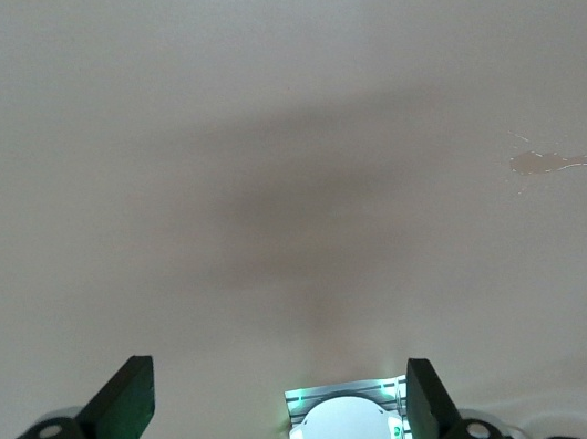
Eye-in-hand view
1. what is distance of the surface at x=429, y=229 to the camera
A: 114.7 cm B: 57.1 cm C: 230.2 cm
B: 57.1 cm
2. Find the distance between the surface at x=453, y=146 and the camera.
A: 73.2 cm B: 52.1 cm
B: 52.1 cm
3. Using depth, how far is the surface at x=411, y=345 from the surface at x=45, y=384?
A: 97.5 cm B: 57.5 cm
B: 57.5 cm
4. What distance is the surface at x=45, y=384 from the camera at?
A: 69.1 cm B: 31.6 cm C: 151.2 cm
A: 69.1 cm
